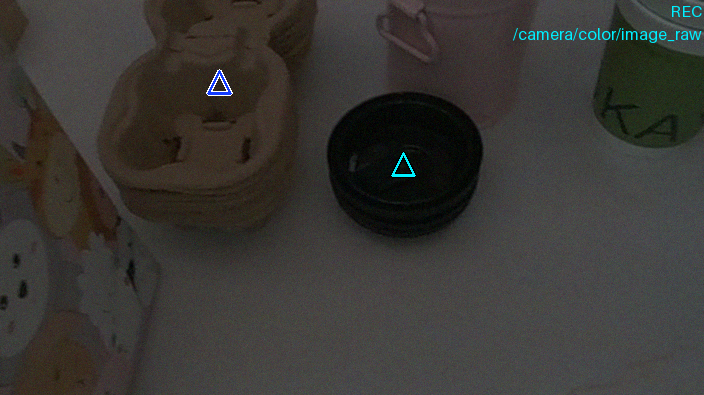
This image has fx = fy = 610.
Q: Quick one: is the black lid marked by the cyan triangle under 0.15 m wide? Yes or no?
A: yes
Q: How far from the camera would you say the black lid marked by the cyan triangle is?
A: The estimated depth of the black lid marked by the cyan triangle from the camera is 0.369 m.
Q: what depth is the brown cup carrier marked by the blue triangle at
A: From the look of it, the brown cup carrier marked by the blue triangle is 0.367 m from the camera.
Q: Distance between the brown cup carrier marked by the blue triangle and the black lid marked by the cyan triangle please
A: distance from the brown cup carrier marked by the blue triangle to the black lid marked by the cyan triangle is roughly 0.122 m
